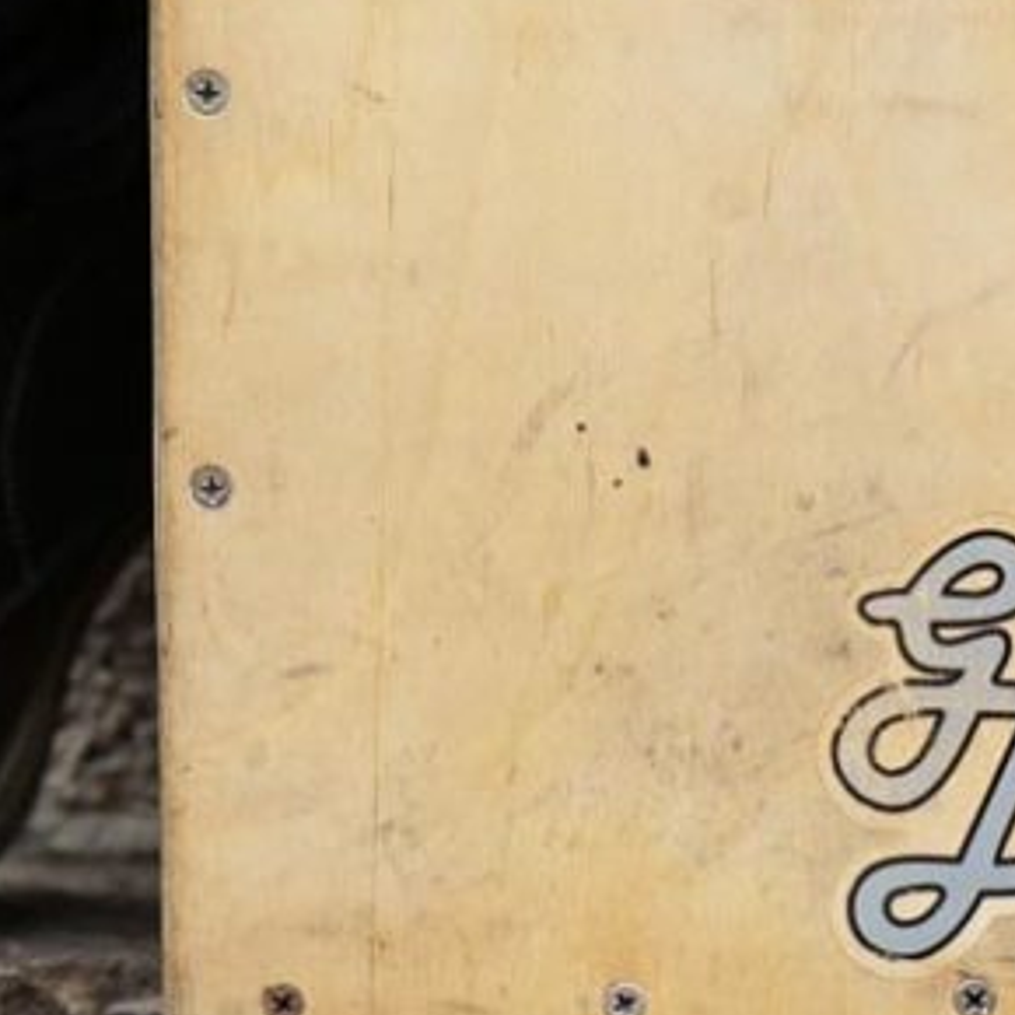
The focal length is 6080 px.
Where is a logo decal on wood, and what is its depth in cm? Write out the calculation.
Location: (953, 729)
Endpoints: (960, 939), (992, 530)
Apparent span = sqrt((992 - 960)^2 + (939 - 530)^2) = 410 px
Actual span ≈ 7.1 cm
Depth = focal length * actual span / apparent span = 6080 * 7.1 / 410 = 105.3 cm
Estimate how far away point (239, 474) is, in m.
1.067
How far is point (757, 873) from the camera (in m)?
1.058
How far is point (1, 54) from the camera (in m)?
1.201
